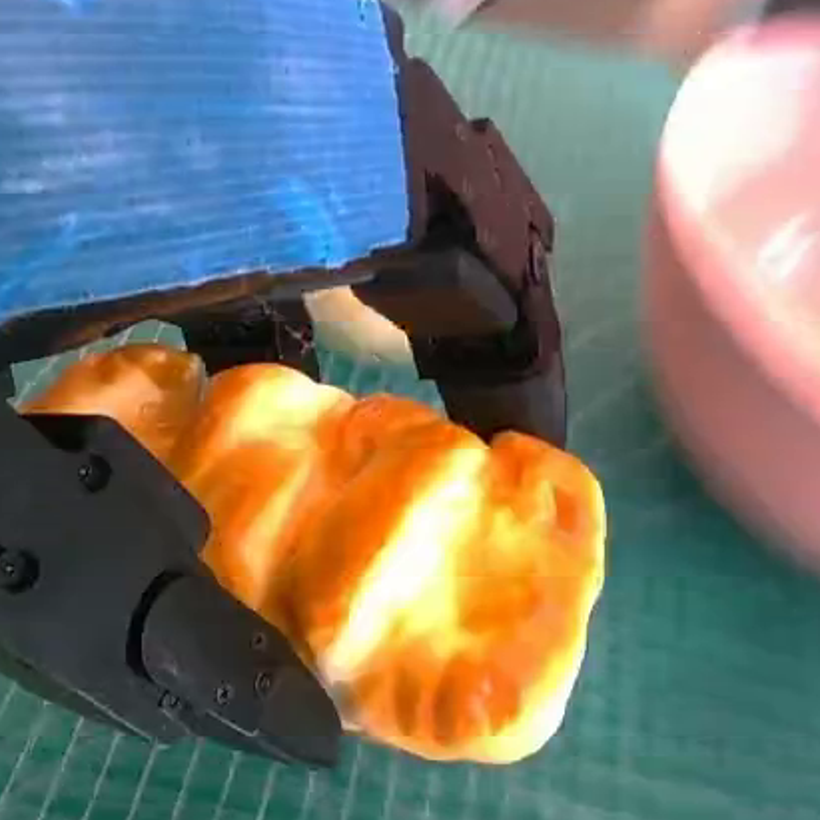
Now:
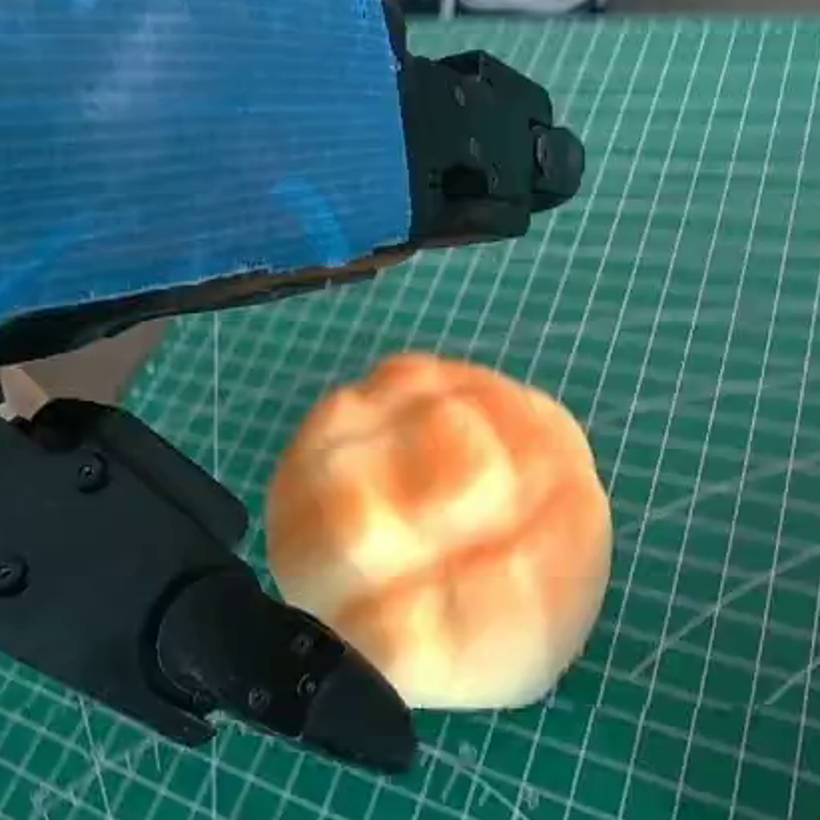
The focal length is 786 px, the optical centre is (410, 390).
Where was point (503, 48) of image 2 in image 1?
hidden
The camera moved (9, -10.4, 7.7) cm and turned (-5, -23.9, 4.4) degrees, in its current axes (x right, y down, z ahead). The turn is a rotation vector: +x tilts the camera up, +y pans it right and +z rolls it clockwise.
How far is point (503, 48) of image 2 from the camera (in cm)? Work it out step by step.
Same point in image 1: hidden, so can't triangulate
Estimated depth: about 29.8 cm
